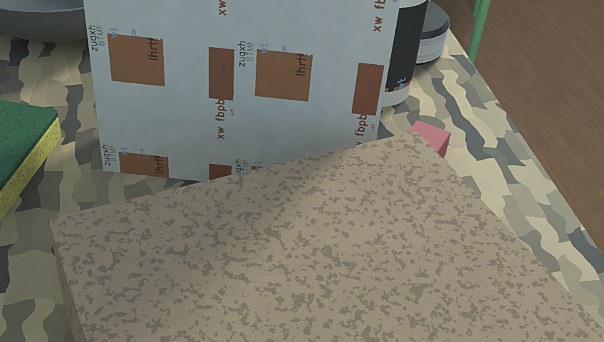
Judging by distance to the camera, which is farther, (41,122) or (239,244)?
(41,122)

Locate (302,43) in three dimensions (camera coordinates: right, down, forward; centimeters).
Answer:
(0.0, -8.0, 47.6)

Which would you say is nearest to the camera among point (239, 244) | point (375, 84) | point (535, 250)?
point (239, 244)

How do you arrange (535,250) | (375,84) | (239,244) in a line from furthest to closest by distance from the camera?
(535,250) > (375,84) > (239,244)

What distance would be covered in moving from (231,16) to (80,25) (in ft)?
0.746

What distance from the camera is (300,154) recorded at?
1.746ft

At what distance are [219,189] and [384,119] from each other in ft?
0.776

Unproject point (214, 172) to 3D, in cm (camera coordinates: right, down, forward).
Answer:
(-6.3, 0.1, 54.9)

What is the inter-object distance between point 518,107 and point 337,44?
180.4 cm

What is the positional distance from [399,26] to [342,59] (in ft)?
0.451

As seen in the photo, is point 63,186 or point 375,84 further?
point 63,186

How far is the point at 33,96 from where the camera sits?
0.621 meters

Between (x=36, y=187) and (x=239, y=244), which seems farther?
(x=36, y=187)

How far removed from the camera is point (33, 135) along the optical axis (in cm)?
53.9

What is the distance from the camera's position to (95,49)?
1.608ft

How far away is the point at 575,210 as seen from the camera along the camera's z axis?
6.039 ft

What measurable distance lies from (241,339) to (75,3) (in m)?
0.493

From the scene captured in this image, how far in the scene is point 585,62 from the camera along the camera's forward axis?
7.885 ft

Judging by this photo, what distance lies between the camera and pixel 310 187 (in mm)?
445

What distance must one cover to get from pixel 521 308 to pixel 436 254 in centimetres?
5.2

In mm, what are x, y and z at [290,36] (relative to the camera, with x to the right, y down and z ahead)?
(-7, -84, 474)

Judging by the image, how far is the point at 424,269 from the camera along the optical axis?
401 mm

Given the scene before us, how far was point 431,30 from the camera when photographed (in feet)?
2.259
